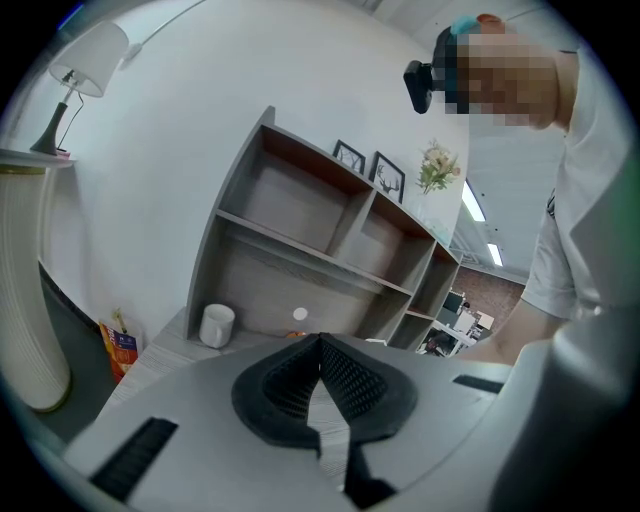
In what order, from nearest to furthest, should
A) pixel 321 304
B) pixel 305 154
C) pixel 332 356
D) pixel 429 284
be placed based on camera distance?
pixel 332 356 < pixel 305 154 < pixel 321 304 < pixel 429 284

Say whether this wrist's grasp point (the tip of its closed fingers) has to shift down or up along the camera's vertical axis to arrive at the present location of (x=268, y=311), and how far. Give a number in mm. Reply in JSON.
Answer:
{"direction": "down", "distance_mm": 133}

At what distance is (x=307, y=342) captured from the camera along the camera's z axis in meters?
0.096

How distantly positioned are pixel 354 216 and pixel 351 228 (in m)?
0.038

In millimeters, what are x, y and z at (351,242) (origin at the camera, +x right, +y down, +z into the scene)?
(79, -35, 379)

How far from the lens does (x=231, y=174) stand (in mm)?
258

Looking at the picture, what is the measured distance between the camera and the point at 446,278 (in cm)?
59.2

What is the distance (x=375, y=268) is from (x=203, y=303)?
59.9cm

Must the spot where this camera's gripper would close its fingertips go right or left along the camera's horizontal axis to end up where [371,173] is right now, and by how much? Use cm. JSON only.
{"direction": "right", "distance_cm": 16.1}

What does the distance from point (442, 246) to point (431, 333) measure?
3.047 meters

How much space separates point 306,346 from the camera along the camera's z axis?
90 mm

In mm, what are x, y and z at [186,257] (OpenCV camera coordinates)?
(-421, 4, 382)

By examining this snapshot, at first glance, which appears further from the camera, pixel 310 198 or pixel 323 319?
pixel 323 319

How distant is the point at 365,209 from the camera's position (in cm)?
36.6

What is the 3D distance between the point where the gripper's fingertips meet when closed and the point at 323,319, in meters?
0.472

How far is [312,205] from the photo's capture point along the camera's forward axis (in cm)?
45.4

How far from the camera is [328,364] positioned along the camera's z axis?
91 millimetres

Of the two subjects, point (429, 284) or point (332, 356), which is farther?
point (429, 284)

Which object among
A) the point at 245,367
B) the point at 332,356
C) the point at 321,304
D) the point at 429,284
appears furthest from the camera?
the point at 429,284

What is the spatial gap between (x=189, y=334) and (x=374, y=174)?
2.384ft

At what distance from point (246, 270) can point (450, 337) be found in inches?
138.47

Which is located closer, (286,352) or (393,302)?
(286,352)

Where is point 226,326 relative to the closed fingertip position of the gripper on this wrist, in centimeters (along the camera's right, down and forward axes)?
(-24.5, 12.4, 21.5)

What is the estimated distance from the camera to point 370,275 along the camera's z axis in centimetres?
40.4

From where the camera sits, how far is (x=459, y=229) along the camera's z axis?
265.7cm

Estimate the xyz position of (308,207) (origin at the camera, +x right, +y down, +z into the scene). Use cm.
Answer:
(-3.7, -15.1, 45.2)

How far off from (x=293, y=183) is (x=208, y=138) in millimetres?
318
